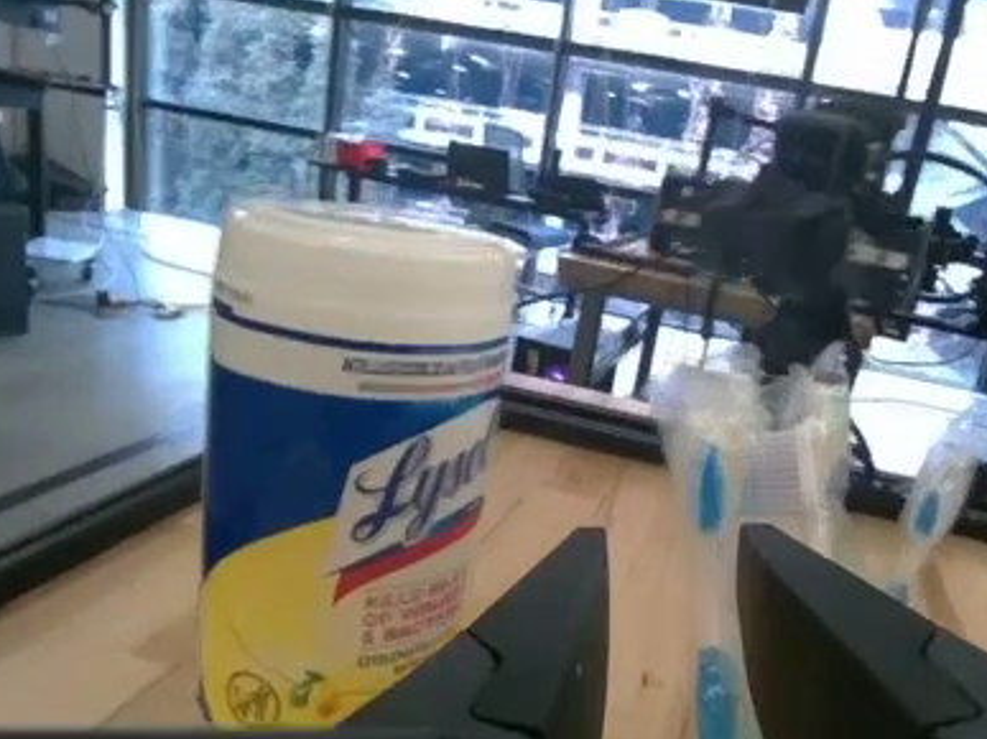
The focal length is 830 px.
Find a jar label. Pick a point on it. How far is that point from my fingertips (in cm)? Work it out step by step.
Where the fingertips would meet: pixel (681, 557), depth: about 11.0 cm
Jar label: pixel (355, 549), depth: about 28.5 cm
Ahead = object depth - fingertip depth = 28.5 - 11.0 = 17.5 cm
Right of the fingertips: about -9.6 cm
Down from the fingertips: about 2.8 cm
Straight-line distance = sqrt(ahead^2 + right^2 + down^2) = sqrt(17.5^2 + (-9.6)^2 + 2.8^2) = 20.2 cm
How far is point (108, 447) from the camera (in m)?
2.476
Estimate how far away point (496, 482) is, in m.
0.642
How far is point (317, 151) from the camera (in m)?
4.527
